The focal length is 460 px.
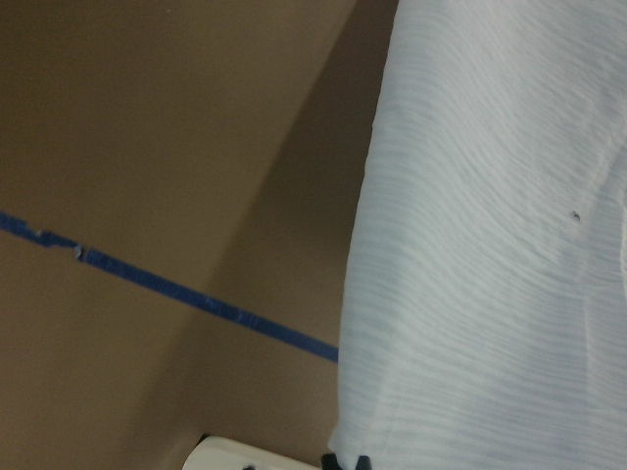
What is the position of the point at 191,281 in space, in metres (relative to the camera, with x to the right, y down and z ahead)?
(-0.074, 0.027, 0.277)

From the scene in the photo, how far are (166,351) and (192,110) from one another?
0.147m

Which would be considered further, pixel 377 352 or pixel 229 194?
pixel 229 194

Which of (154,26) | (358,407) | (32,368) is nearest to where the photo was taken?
(358,407)

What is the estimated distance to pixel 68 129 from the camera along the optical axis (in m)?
0.258

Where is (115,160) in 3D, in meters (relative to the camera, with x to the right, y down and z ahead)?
(-0.115, -0.045, 0.263)

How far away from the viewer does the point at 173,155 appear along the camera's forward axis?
26.5 cm

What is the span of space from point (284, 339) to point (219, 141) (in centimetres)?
12.8

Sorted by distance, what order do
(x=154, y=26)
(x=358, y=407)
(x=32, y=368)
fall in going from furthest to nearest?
(x=32, y=368), (x=154, y=26), (x=358, y=407)

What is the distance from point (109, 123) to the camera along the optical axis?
26.0 cm

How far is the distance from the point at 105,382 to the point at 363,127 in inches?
8.78

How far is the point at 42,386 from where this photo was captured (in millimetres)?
280

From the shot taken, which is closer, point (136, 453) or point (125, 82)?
point (125, 82)

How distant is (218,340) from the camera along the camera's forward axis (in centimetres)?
28.4

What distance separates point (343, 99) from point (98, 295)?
0.187 metres

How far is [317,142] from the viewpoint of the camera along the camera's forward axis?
10.66 inches

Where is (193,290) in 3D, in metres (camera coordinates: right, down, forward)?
(-0.073, 0.032, 0.278)

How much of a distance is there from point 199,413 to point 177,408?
1.4cm

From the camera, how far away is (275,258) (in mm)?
279

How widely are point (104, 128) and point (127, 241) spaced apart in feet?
0.216

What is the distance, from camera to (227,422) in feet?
0.963

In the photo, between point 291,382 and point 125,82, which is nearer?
point 125,82

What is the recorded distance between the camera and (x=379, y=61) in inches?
10.50
